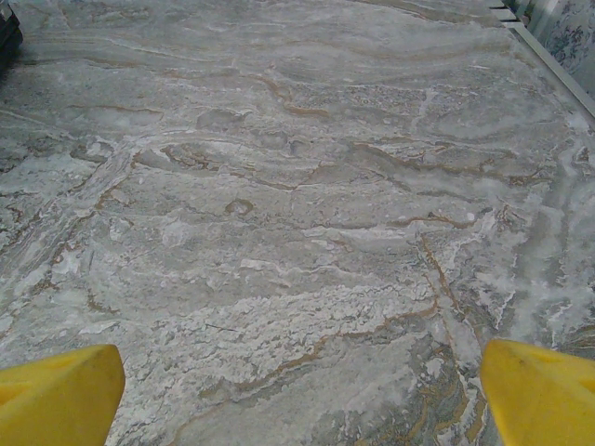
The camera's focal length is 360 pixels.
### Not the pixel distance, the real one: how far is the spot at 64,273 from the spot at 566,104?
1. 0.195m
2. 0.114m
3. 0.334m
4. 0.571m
3.

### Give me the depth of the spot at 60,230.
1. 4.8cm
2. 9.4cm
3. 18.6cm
3.

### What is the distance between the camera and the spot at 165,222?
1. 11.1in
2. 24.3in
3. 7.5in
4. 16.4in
3.

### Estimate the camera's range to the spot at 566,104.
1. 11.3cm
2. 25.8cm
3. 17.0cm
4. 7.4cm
2.

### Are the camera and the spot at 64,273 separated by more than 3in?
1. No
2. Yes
2.

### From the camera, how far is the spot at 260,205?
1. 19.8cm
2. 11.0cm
1.

